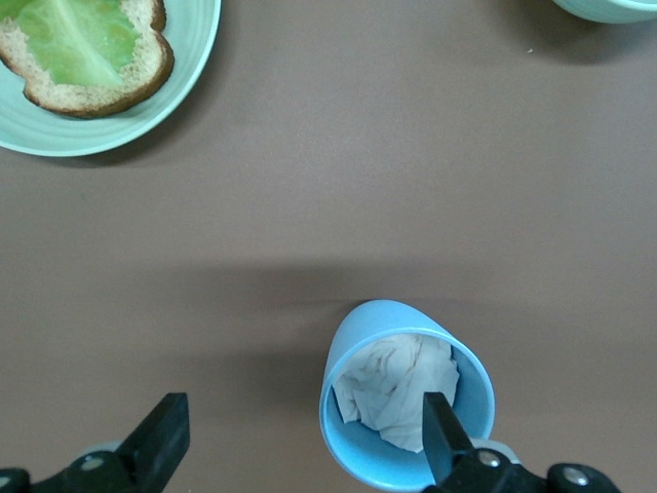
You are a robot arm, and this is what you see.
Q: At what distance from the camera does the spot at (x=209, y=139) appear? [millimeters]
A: 262 mm or so.
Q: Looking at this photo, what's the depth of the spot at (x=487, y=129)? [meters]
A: Close to 0.264 m.
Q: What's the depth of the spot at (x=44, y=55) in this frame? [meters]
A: That's 0.219 m.
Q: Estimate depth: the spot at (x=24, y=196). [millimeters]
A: 263 mm from the camera.
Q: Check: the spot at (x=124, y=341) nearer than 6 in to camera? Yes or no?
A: no
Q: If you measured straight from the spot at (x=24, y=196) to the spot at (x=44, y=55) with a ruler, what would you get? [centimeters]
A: They're about 9.6 cm apart.
